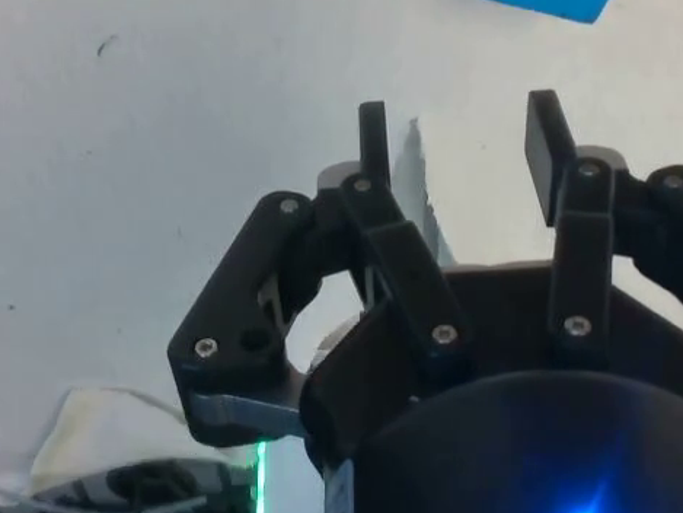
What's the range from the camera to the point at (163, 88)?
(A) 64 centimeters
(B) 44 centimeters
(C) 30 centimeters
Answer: B
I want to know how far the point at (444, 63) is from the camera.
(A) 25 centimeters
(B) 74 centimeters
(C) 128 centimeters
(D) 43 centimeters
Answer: D
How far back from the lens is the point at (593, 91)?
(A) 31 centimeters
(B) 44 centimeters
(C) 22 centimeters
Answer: B
